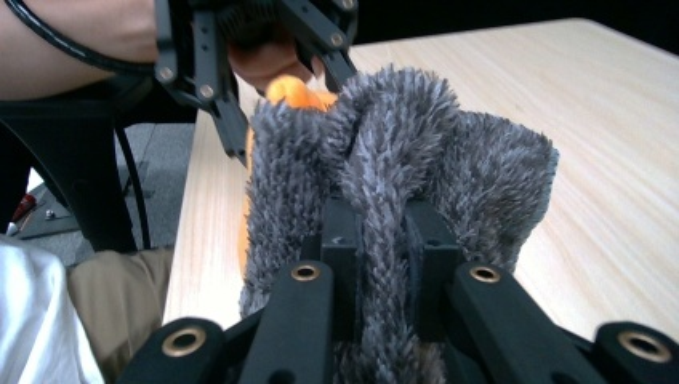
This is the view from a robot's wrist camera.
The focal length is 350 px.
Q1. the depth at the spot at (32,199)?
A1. 1267 millimetres

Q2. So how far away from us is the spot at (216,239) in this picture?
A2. 260 millimetres

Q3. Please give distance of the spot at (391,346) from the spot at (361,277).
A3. 16 millimetres

